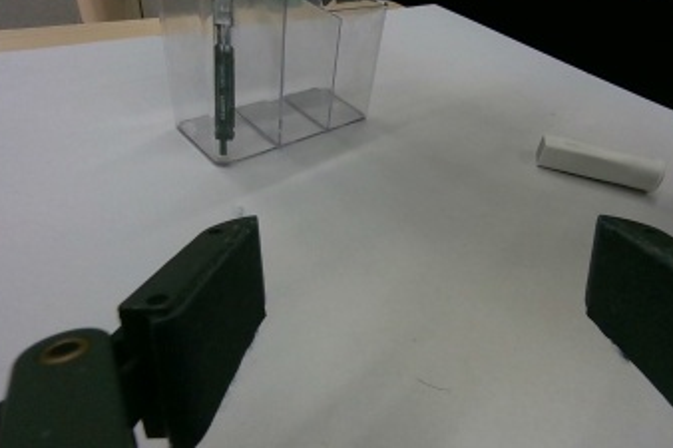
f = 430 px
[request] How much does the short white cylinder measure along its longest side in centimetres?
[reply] Approx. 9.3 cm
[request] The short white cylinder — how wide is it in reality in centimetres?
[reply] Approx. 2.3 cm
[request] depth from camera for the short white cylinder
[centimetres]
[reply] Approx. 31.8 cm
